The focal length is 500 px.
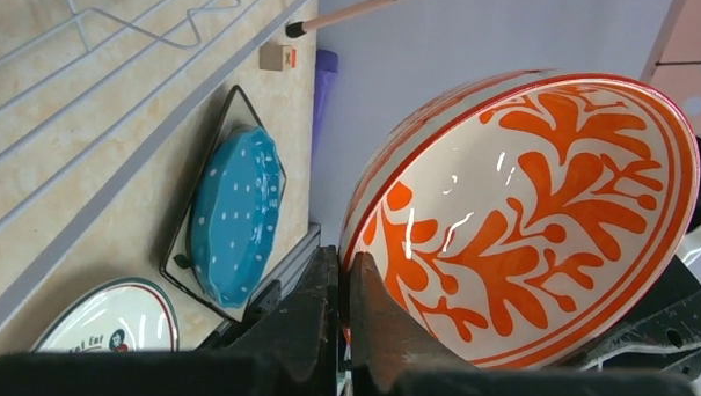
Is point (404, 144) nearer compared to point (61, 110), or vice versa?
point (404, 144)

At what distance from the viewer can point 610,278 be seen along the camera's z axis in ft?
0.58

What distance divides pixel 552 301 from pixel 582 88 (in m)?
0.08

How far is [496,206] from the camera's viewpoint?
184 millimetres

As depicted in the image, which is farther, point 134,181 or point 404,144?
point 134,181

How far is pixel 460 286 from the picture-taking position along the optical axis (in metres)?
0.18

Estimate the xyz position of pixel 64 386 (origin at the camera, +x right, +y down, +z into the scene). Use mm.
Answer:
(-19, 12, 32)

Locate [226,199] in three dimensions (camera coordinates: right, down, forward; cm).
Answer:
(-12.8, 0.2, 51.6)

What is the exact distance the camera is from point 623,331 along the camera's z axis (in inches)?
7.85

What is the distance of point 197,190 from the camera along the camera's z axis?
466 mm

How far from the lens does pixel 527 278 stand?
0.18 meters

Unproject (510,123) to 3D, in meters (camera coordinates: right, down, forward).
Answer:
(0.053, -0.025, 0.166)

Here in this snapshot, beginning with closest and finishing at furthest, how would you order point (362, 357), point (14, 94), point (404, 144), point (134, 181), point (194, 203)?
point (362, 357) → point (404, 144) → point (14, 94) → point (134, 181) → point (194, 203)

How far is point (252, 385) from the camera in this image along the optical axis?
3.3cm

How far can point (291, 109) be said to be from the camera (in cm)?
73.9

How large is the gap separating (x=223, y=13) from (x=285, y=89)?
0.20 meters

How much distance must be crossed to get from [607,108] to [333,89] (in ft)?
2.46

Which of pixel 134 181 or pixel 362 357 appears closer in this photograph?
pixel 362 357

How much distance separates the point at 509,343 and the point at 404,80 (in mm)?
708

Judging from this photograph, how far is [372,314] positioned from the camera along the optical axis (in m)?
0.09

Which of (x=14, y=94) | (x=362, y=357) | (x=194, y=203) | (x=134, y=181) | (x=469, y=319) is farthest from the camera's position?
(x=194, y=203)

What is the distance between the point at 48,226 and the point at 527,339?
30.8 centimetres

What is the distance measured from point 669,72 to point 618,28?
0.28 metres
